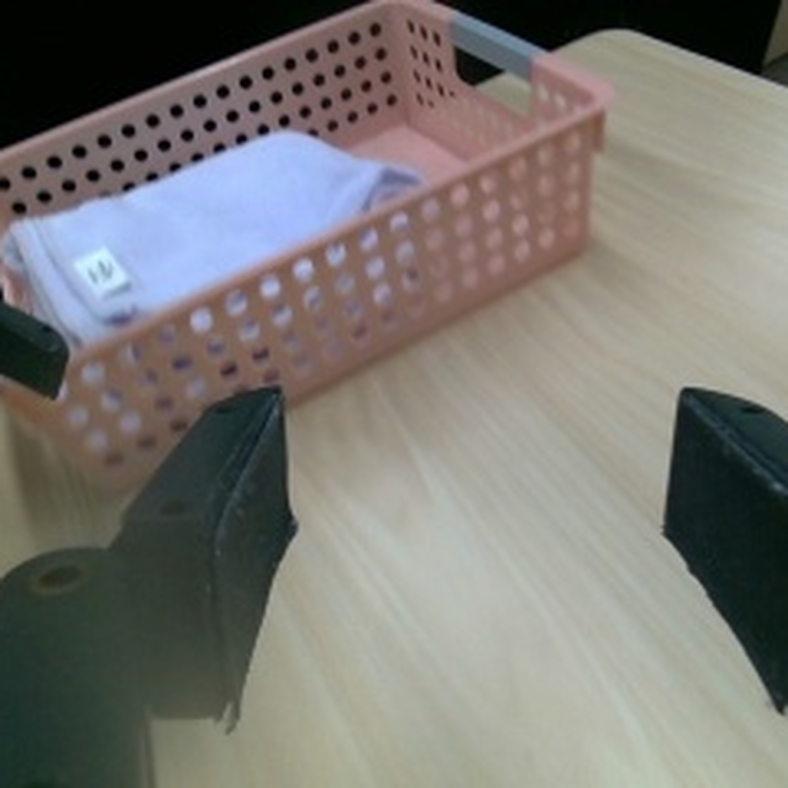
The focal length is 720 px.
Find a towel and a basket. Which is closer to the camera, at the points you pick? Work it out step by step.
Towel: pixel (198, 224), depth ≈ 38.4 cm
Basket: pixel (428, 261), depth ≈ 32.4 cm
Compare the depths: 32.4 < 38.4
Closer to the camera: basket
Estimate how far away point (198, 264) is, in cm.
35.9
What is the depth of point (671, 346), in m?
0.322
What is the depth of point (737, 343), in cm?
31.6
